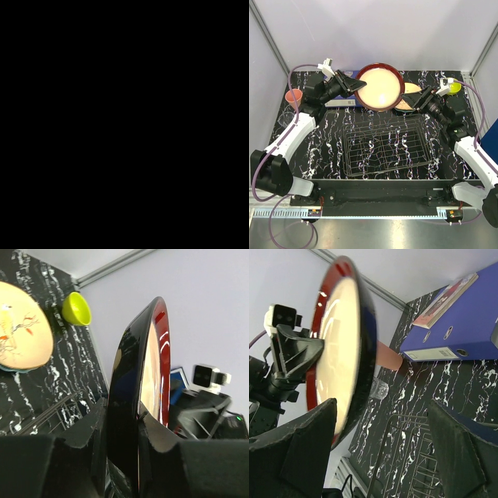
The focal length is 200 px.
Q: Can you tell how far the dish rack at column 414, row 456 is from the camera (cm)?
A: about 51.4 cm
Q: How far away does the point at column 469, row 427 sit from the point where this was shot (cm)?
A: about 8.6 cm
Q: At what distance from the camera does the red-rimmed cream plate at column 339, row 347 appear (cm)?
A: about 22.7 cm
Q: Estimate how far the red-rimmed cream plate at column 339, row 347 lies from the dish rack at column 414, row 456 in the physical scene. Measure in cm.
A: about 40.1 cm
Q: Say how far the salmon-pink cup at column 388, row 358 is from the point at column 376, row 267. Measure in cm.
A: about 34.9 cm
Q: Distance of the point at column 359, row 432 relative to the point at column 469, row 427 (cm)?
A: about 77.9 cm
